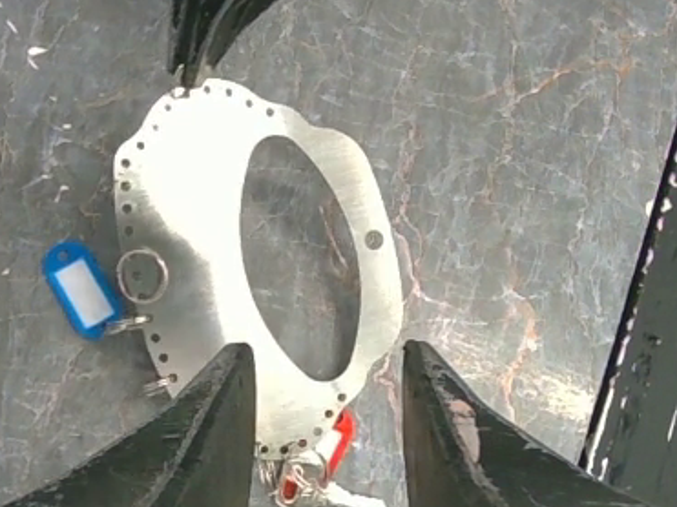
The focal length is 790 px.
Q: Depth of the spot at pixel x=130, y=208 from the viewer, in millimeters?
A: Approximately 347mm.
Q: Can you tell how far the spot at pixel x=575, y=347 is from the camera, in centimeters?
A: Estimated at 40.9cm.
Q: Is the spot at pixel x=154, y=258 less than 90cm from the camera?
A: Yes.
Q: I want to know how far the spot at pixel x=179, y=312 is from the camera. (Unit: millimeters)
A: It's 356mm away.
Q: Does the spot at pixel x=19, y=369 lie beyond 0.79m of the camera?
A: No.
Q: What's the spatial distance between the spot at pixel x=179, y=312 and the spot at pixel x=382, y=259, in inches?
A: Straight line: 4.0in.
